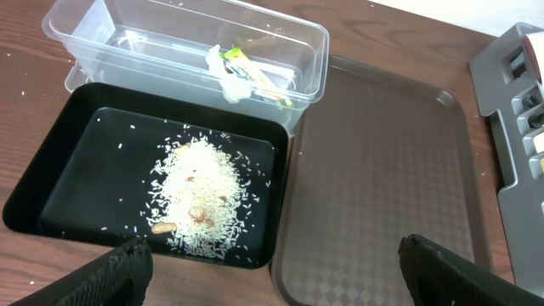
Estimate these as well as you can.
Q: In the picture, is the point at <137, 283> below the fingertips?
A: Yes.
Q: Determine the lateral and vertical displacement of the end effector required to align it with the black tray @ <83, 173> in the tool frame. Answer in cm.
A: Go 22.9 cm left and 9.5 cm down.
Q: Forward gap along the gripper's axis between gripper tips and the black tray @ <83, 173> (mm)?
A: Close to 214 mm.
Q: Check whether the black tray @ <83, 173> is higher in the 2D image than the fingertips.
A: Yes.
